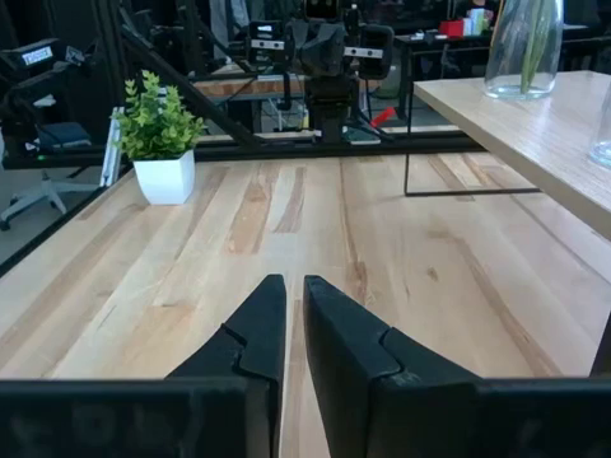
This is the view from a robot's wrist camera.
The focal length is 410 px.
Operator: Estimate depth: the point at 298,144.
[A] 51.3 centimetres
[B] 24.4 centimetres
[C] 74.2 centimetres
[D] 35.4 centimetres
Robot: C
Operator: please estimate depth for the point at 92,356
[A] 31.3 centimetres
[B] 16.0 centimetres
[C] 8.2 centimetres
Robot: A
Operator: From the camera, how far is the point at 505,308?
[A] 36.2 centimetres
[B] 60.8 centimetres
[C] 12.9 centimetres
[D] 21.6 centimetres
Robot: A
Operator: Compare the depth of the point at 511,202 and the point at 490,386. Which is farther?
[A] the point at 490,386
[B] the point at 511,202
Robot: B
